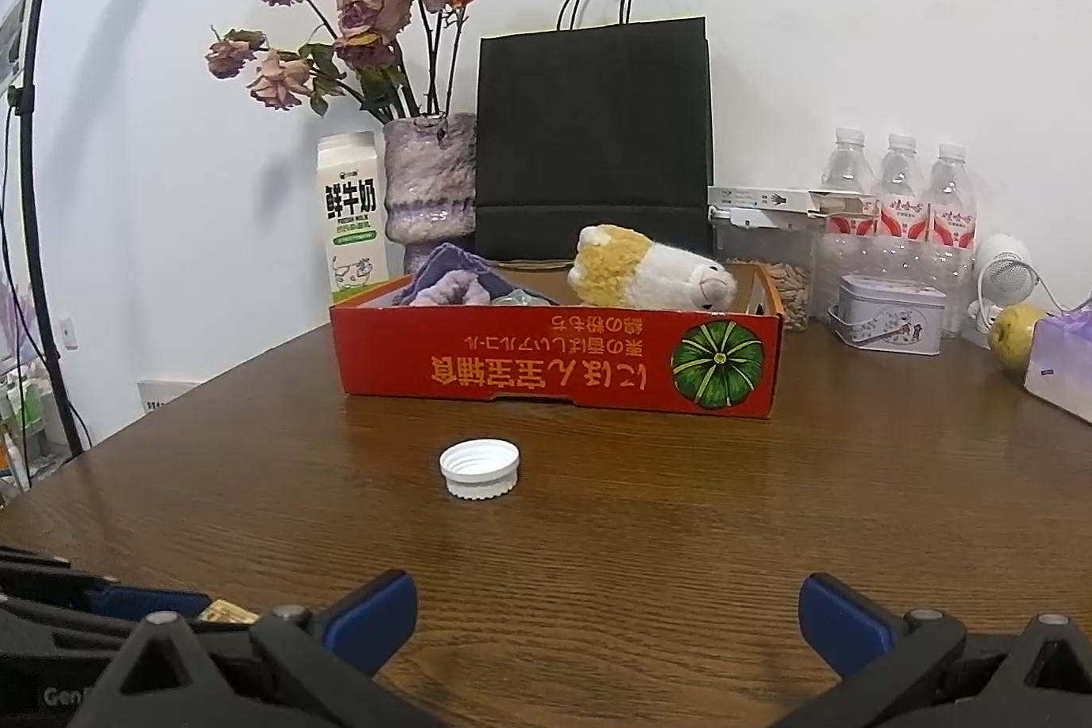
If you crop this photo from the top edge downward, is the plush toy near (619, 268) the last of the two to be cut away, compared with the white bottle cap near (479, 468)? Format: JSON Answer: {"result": "no"}
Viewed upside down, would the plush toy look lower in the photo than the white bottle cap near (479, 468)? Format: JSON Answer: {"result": "yes"}
